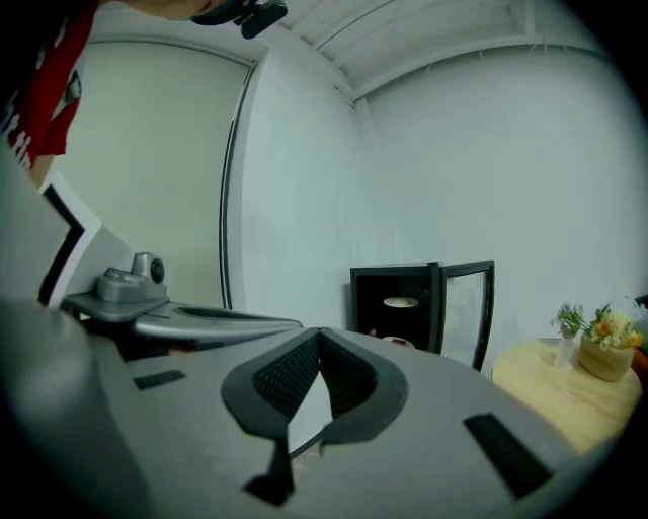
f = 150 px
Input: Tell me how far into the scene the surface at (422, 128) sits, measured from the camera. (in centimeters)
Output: Depth: 86.7 centimeters.
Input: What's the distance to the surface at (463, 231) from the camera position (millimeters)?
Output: Looks like 773 millimeters.
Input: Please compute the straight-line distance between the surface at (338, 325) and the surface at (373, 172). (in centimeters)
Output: I'd say 121.1 centimeters.
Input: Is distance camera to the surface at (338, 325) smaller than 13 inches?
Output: Nope.
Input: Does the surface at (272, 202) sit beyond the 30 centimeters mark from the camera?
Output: Yep.
